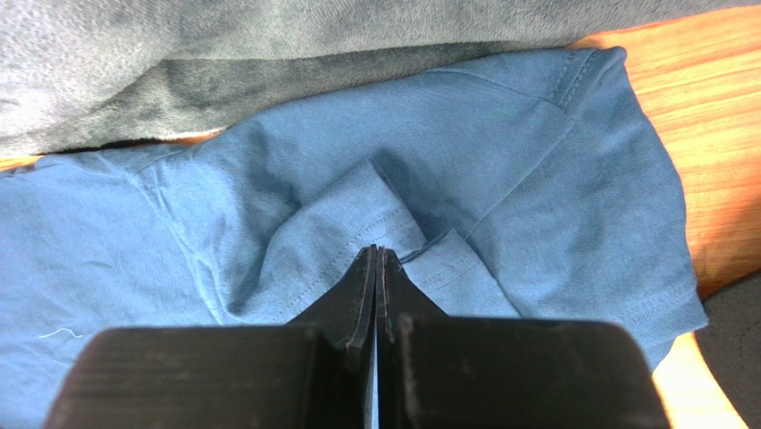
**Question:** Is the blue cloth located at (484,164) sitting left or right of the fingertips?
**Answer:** Right.

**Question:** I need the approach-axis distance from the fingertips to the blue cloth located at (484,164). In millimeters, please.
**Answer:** 36 millimeters.

